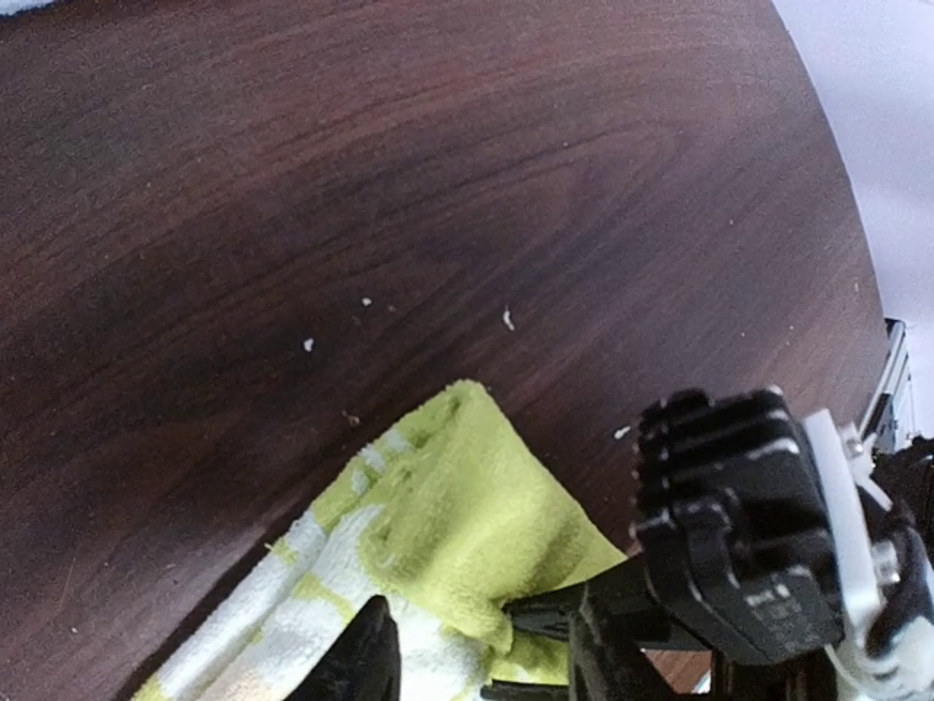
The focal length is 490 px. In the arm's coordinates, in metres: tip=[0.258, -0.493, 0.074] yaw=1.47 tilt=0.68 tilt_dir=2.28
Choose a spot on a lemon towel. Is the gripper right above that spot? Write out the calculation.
Lemon towel: at (442, 519)
Going straight down, the gripper lands at: (422, 568)
Gap right in the image ≈ 0.008 m
Gap up in the image ≈ 0.014 m
Image right, in the arm's axes = (cos(yaw), sin(yaw)) = (cos(1.47), sin(1.47)) = (0.101, 0.995)
Image up, in the arm's axes = (-sin(yaw), cos(yaw)) = (-0.995, 0.101)
Move = gap right · image right + gap up · image up = 0.008 · (0.101, 0.995) + 0.014 · (-0.995, 0.101) = (-0.013, 0.009) m
Goal = tip + move = (0.258, -0.493) + (-0.013, 0.009) = (0.245, -0.484) m
Length of the move = √((-0.013)² + 0.009²) = 0.016 m
Lined up (within 0.02 m)? 0.016 < 0.02, so yes
